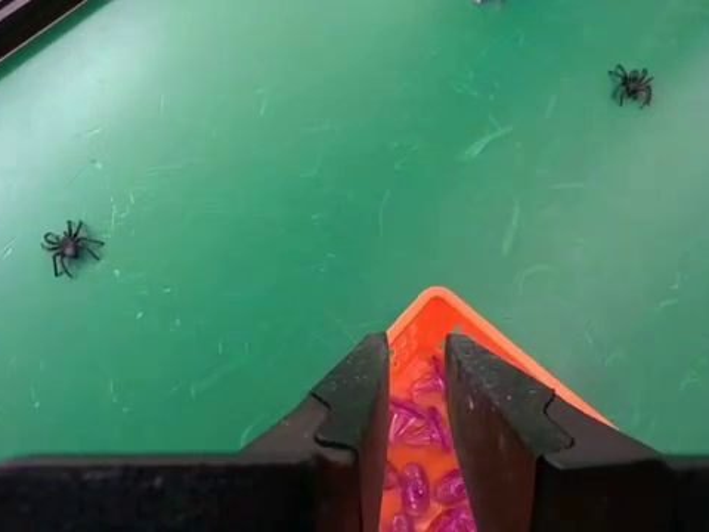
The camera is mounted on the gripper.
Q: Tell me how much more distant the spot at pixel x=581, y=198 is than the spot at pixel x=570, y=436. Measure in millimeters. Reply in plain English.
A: Just about 217 mm.
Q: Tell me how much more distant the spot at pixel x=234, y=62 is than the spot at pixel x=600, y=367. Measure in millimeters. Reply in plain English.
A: Just about 67 mm.
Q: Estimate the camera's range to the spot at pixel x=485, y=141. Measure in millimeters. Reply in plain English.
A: About 292 mm from the camera.
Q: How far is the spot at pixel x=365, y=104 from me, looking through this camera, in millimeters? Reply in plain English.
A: It's roughly 302 mm from the lens.
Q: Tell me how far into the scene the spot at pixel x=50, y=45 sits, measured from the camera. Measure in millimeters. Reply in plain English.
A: 322 mm.
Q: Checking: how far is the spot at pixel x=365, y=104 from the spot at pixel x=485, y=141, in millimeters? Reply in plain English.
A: roughly 78 mm
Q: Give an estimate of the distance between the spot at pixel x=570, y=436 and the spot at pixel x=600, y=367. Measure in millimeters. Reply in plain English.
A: I get 215 mm.
